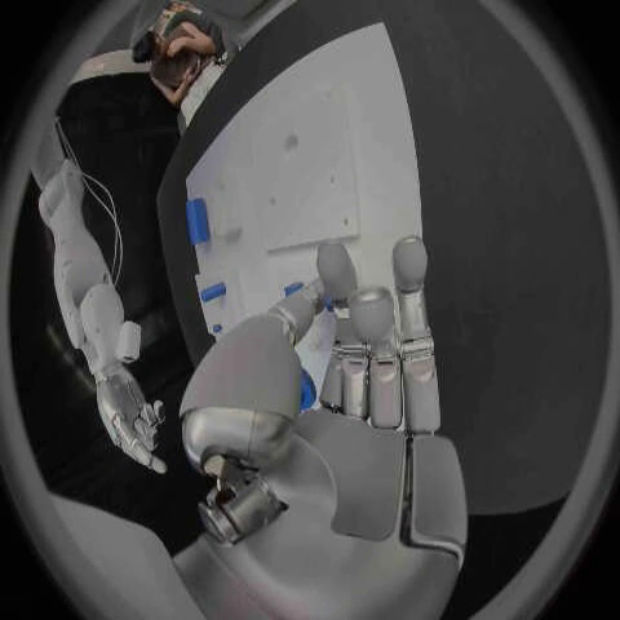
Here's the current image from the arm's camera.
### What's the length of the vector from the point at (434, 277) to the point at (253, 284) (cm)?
20.0 cm

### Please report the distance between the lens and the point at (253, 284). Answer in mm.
219 mm

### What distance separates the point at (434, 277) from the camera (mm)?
116 mm

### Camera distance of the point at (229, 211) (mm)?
191 mm

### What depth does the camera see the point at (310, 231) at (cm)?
15.1 cm

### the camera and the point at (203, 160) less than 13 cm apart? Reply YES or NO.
NO

